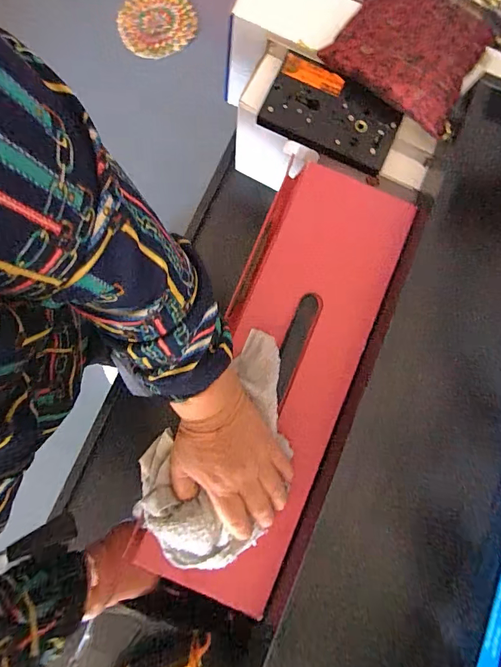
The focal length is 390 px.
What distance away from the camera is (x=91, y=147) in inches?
7.40

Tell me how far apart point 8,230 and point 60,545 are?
0.426m

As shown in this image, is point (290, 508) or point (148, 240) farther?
point (290, 508)

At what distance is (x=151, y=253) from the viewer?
0.234 meters

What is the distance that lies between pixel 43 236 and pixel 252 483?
0.313 m

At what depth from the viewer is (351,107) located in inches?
18.13

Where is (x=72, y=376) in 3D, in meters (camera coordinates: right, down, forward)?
(-0.167, 0.030, 0.381)

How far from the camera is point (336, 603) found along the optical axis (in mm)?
560

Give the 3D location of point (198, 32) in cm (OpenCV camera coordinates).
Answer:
(-19.3, -112.7, 124.4)

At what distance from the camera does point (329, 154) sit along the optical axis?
48.0 centimetres

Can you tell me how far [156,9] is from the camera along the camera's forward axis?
123.5cm

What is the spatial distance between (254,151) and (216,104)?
74.7 cm

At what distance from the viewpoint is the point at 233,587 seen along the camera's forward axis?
1.512ft

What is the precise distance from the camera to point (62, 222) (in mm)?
178

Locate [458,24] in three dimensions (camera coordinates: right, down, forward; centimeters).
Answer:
(26.2, -39.5, 41.7)

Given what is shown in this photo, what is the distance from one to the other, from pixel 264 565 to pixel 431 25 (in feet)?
2.137

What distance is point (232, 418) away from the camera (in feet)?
1.361

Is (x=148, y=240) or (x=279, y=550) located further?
(x=279, y=550)

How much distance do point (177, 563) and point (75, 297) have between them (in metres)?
0.328

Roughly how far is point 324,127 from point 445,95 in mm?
152
